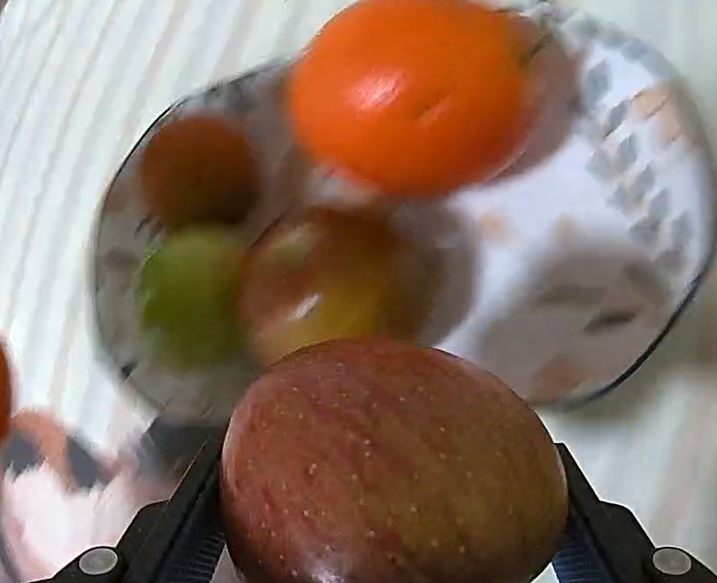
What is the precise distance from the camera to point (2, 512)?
12.50 inches

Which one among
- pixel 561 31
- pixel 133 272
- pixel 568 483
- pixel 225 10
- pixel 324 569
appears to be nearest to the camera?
pixel 324 569

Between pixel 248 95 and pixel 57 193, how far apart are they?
0.181 metres

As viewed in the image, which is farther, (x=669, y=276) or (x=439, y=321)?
(x=439, y=321)

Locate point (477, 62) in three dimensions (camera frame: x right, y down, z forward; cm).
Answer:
(3.5, -6.9, 15.0)

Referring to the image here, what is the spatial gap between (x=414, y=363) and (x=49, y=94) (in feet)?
1.360

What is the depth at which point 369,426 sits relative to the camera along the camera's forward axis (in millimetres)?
80

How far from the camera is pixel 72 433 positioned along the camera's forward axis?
29.3 cm

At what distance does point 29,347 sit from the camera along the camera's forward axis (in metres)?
0.322

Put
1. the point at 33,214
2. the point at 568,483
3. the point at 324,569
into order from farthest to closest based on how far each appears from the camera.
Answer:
the point at 33,214
the point at 568,483
the point at 324,569

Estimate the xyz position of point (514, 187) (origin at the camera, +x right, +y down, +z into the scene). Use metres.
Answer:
(0.061, -0.041, 0.206)

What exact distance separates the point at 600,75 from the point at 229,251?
15.8 cm

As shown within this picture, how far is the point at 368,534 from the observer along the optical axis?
71 millimetres

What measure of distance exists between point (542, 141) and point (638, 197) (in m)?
0.045

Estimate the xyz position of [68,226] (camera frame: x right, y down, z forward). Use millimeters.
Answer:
(-191, -44, 322)

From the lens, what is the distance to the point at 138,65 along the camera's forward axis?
32.3 cm

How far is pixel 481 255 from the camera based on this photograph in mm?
207

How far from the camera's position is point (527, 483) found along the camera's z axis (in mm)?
78

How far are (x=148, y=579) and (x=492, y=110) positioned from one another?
14.9 centimetres

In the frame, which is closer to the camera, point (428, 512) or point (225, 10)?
point (428, 512)

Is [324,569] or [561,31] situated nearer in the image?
[324,569]

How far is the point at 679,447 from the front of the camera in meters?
0.172

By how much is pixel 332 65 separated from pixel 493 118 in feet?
0.173
